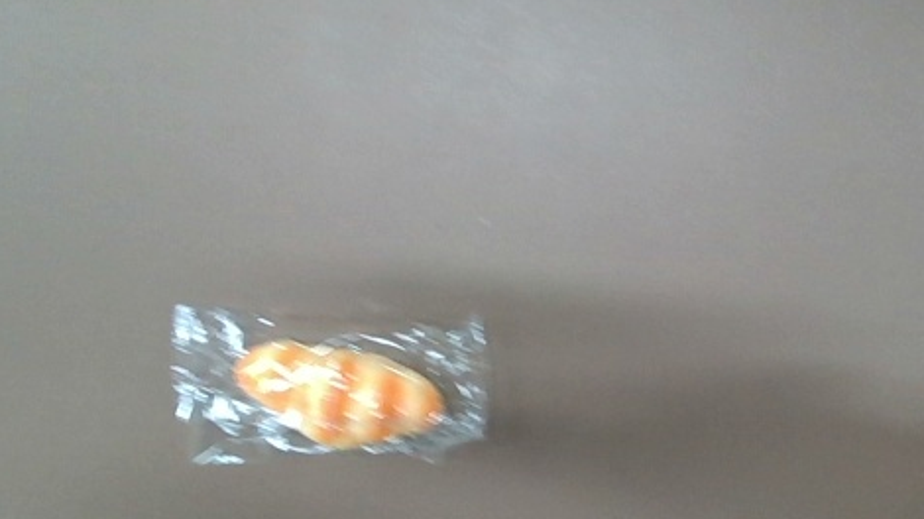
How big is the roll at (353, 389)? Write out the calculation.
True size ≈ 21.1 cm
Edge pixels: (173, 383), (487, 395)
Size in pixels = sqrt((487 - 173)^2 + (395 - 383)^2) = 314 px
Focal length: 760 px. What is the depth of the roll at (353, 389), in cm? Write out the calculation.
Depth = focal length * true size / size in pixels = 760 * 21.1 / 314 = 51.1 cm
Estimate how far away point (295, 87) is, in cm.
48.1
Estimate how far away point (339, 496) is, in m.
0.525
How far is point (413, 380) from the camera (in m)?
0.491
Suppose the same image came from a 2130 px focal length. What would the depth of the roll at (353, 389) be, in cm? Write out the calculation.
Depth = focal length * true size / size in pixels = 2130 * 21.1 / 314 = 143.1 cm
